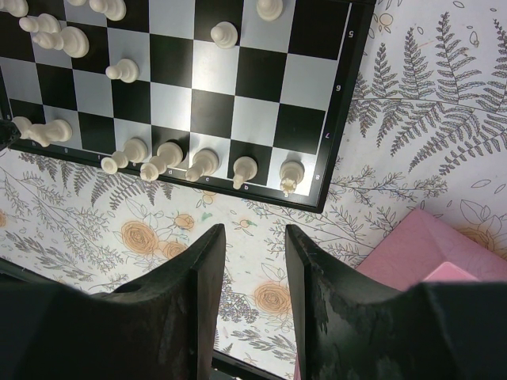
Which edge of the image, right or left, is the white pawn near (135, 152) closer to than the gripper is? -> left
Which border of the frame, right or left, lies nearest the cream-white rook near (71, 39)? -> left
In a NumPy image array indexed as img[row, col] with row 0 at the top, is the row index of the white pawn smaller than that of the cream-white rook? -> no
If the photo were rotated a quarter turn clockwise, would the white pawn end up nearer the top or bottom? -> top
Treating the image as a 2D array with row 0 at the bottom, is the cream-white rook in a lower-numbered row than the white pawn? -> no
